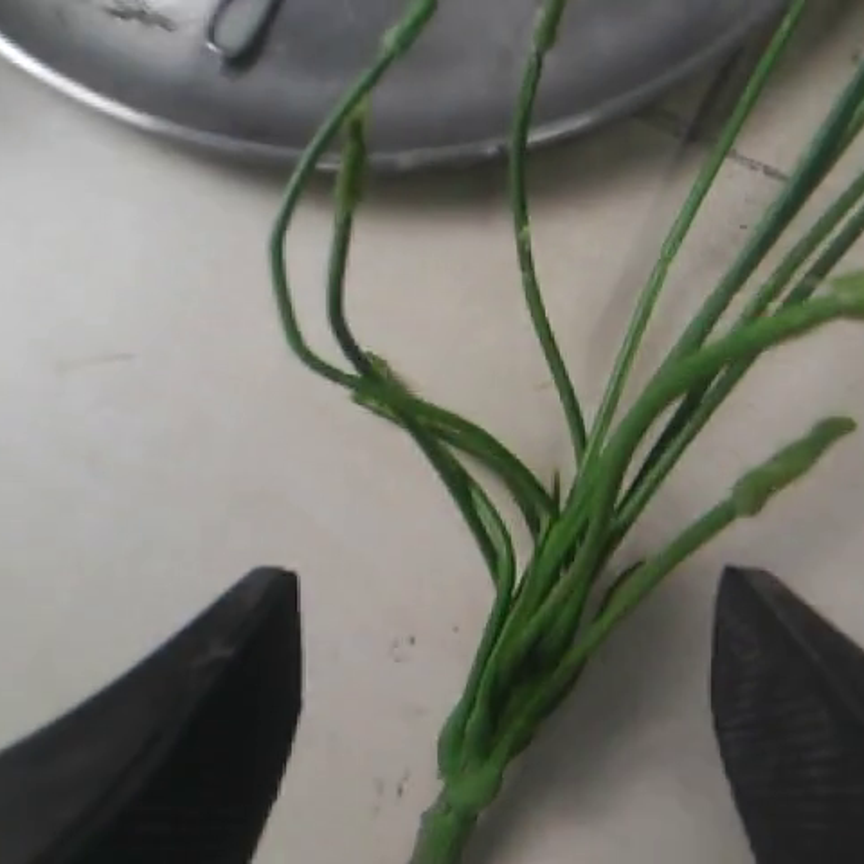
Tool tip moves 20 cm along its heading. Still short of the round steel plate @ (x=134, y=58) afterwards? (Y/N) N
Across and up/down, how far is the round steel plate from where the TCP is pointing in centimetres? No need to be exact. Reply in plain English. Needs 9 cm left and 7 cm up to point at the round steel plate.
